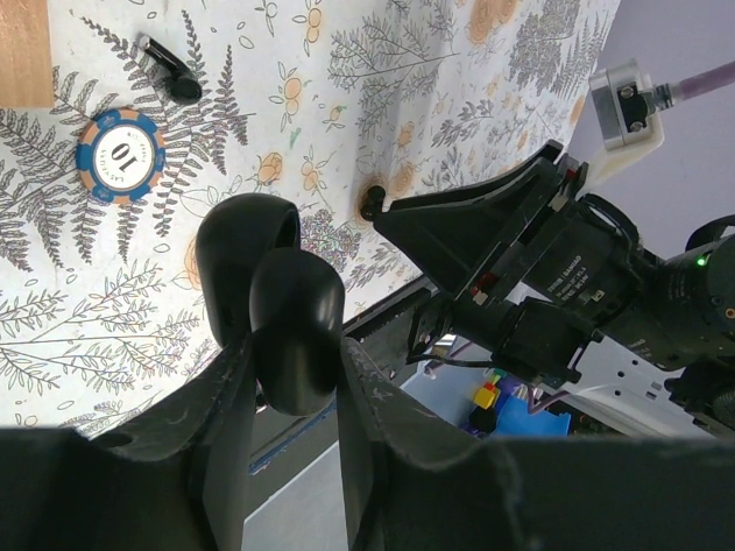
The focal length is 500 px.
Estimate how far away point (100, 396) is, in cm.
25.9
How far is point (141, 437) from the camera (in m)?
0.074
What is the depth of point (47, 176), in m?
0.192
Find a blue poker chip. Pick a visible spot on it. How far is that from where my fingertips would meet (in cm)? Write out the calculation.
Where the fingertips would meet: pixel (294, 345), depth ≈ 14.9 cm
Blue poker chip: pixel (122, 143), depth ≈ 20.6 cm
Ahead = object depth - fingertip depth = 20.6 - 14.9 = 5.7 cm
Right of the fingertips ≈ -7.2 cm
Down from the fingertips ≈ -7.6 cm
Total distance = sqrt(ahead^2 + right^2 + down^2) = sqrt(5.7^2 + (-7.2)^2 + (-7.6)^2) = 11.9 cm
